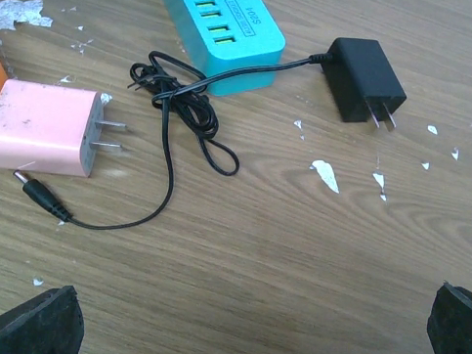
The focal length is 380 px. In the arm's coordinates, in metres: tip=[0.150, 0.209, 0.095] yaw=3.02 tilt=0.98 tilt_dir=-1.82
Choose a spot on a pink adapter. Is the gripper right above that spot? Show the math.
Pink adapter: pixel (44, 129)
Where the gripper would land: (223, 348)
Gap right in the image ≈ -0.087 m
Gap up in the image ≈ 0.089 m
Image right, in the arm's axes = (cos(yaw), sin(yaw)) = (cos(3.02), sin(3.02)) = (-0.993, 0.121)
Image up, in the arm's axes = (-sin(yaw), cos(yaw)) = (-0.121, -0.993)
Move = gap right × image right + gap up × image up = -0.087 × (-0.993, 0.121) + 0.089 × (-0.121, -0.993) = (0.076, -0.099) m
Goal = tip + move = (0.150, 0.209) + (0.076, -0.099) = (0.226, 0.110) m
Distance to move = √(0.076² + (-0.099)²) = 0.125 m
Lined up (within 0.02 m)? 0.125 ≥ 0.02, so no
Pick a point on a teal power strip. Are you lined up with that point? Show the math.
Teal power strip: pixel (229, 31)
Where the gripper would land: (223, 348)
Gap right in the image ≈ -0.005 m
Gap up in the image ≈ 0.166 m
Image right, in the arm's axes = (cos(yaw), sin(yaw)) = (cos(3.02), sin(3.02)) = (-0.993, 0.121)
Image up, in the arm's axes = (-sin(yaw), cos(yaw)) = (-0.121, -0.993)
Move = gap right × image right + gap up × image up = -0.005 × (-0.993, 0.121) + 0.166 × (-0.121, -0.993) = (-0.015, -0.165) m
Goal = tip + move = (0.150, 0.209) + (-0.015, -0.165) = (0.135, 0.044) m
Distance to move = √((-0.015)² + (-0.165)²) = 0.166 m
Lined up (within 0.02 m)? 0.166 ≥ 0.02, so no
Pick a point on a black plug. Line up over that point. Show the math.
Black plug: pixel (364, 83)
Where the gripper would land: (223, 348)
Gap right in the image ≈ 0.077 m
Gap up in the image ≈ 0.143 m
Image right, in the arm's axes = (cos(yaw), sin(yaw)) = (cos(3.02), sin(3.02)) = (-0.993, 0.121)
Image up, in the arm's axes = (-sin(yaw), cos(yaw)) = (-0.121, -0.993)
Move = gap right × image right + gap up × image up = 0.077 × (-0.993, 0.121) + 0.143 × (-0.121, -0.993) = (-0.094, -0.133) m
Goal = tip + move = (0.150, 0.209) + (-0.094, -0.133) = (0.056, 0.076) m
Distance to move = √((-0.094)² + (-0.133)²) = 0.163 m
Already lined up (within 0.02 m)? 0.163 ≥ 0.02, so no
